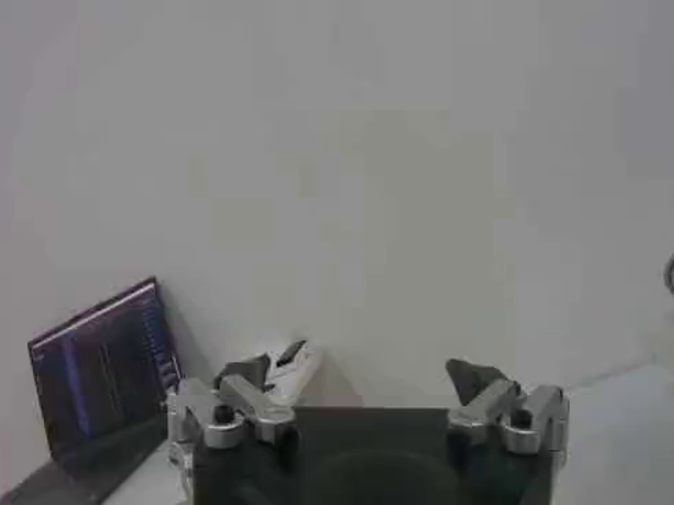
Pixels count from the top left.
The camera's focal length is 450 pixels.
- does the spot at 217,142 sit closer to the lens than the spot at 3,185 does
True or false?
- True.
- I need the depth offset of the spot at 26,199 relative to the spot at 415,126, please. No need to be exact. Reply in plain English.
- Compared with the spot at 415,126, the spot at 26,199 is farther from the lens by 20 centimetres.
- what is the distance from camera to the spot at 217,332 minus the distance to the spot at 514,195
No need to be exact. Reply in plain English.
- The camera's distance to the spot at 217,332 is greater than its distance to the spot at 514,195 by 18 centimetres.
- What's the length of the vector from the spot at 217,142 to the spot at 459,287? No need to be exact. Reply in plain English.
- The spot at 459,287 lies at a distance from the spot at 217,142 of about 47 centimetres.
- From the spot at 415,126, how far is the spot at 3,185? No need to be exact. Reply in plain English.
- Measured point to point, the spot at 415,126 and the spot at 3,185 are 81 centimetres apart.
